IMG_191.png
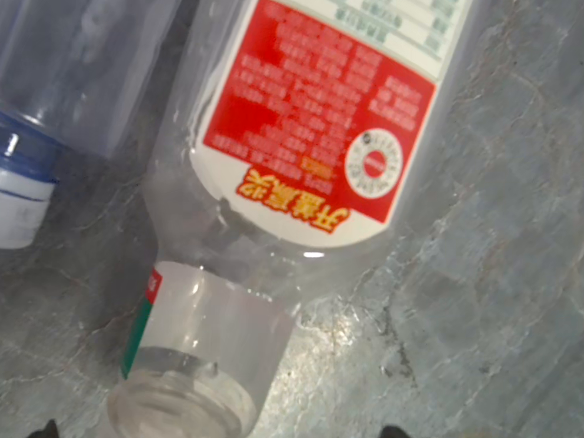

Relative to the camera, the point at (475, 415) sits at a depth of 18.1 cm.
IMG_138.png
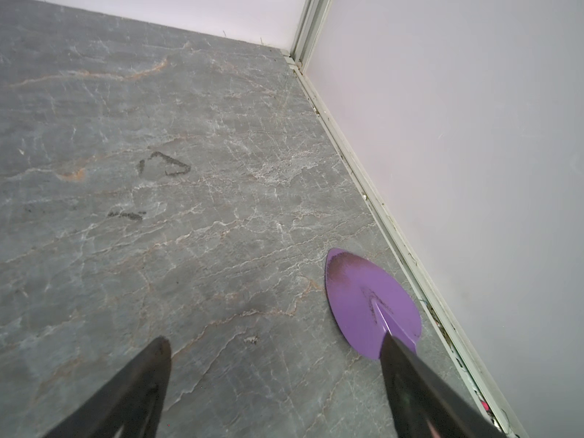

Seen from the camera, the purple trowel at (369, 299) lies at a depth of 22.2 cm.
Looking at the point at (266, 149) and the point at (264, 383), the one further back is the point at (266, 149).
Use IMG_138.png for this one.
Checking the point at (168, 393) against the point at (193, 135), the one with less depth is the point at (168, 393).
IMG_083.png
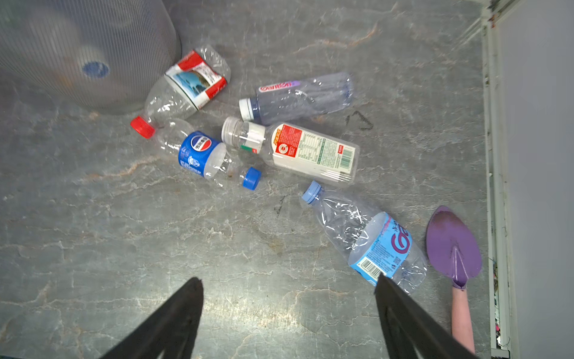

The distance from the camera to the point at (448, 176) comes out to 35.0 cm.
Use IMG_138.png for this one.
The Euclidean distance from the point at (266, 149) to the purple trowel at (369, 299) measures 20.0 cm.
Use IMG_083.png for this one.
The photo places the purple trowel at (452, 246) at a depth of 31.0 cm.
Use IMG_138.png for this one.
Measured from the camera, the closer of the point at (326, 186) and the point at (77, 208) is the point at (77, 208).
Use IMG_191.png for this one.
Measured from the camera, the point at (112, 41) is 8.5 cm away.
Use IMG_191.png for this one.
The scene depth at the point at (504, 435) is 18.7 cm.
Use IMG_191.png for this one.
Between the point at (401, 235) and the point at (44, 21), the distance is 13.2 cm.
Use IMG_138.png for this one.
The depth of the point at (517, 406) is 29.2 cm.
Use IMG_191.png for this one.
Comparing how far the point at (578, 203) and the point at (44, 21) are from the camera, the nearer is the point at (44, 21).
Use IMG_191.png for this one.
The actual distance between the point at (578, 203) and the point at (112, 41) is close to 18.4 cm.
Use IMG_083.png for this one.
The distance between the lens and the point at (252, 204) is 33.1 cm.
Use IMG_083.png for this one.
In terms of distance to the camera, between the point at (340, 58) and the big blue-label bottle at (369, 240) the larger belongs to the point at (340, 58).
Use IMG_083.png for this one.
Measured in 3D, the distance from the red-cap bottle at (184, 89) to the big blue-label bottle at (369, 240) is 34.1 cm.
